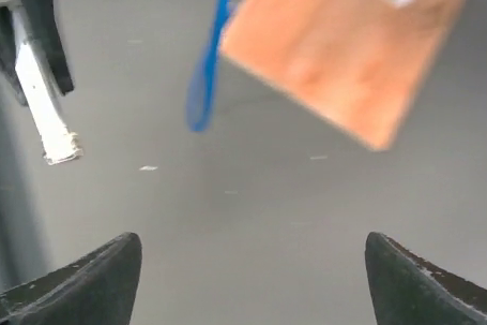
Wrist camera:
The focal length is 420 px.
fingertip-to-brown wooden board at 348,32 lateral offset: right 10.5 cm
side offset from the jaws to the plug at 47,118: left 7.0 cm
